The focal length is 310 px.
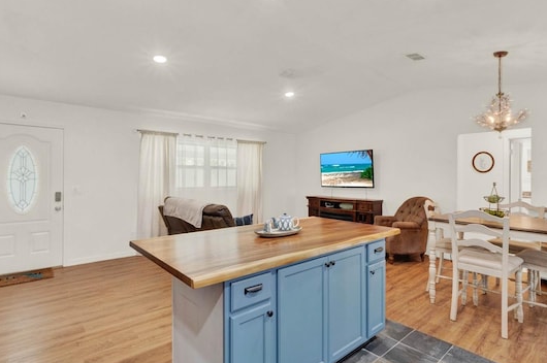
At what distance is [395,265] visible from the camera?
14.7 ft

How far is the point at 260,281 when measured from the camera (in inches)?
61.8

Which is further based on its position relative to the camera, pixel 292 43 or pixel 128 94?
pixel 128 94

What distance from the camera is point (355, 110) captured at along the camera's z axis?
5.98m

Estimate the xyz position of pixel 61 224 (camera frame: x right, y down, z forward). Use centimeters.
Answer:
(-297, 60, 436)

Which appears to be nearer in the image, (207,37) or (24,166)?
(207,37)

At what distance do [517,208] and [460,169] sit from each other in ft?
3.25

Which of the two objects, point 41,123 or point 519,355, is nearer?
point 519,355

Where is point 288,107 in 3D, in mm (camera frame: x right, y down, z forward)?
(259, -1292, 5459)

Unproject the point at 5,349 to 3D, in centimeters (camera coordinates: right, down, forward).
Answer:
(-199, 124, 231)

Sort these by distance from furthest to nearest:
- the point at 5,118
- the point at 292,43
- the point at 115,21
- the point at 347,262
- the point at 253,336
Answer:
the point at 5,118, the point at 292,43, the point at 115,21, the point at 347,262, the point at 253,336

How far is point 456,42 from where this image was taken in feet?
9.84

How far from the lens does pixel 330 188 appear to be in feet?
21.3

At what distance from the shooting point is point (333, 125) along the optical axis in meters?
6.46

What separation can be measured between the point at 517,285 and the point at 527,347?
1.94 ft

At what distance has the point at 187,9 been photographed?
2427mm

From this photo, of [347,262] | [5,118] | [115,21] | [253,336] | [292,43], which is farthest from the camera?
[5,118]

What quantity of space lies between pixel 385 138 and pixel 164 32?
4161 millimetres

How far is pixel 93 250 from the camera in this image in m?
4.61

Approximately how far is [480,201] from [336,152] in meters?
2.59

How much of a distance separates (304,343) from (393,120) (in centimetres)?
461

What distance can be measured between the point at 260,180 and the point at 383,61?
3505mm

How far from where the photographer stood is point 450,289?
351 centimetres
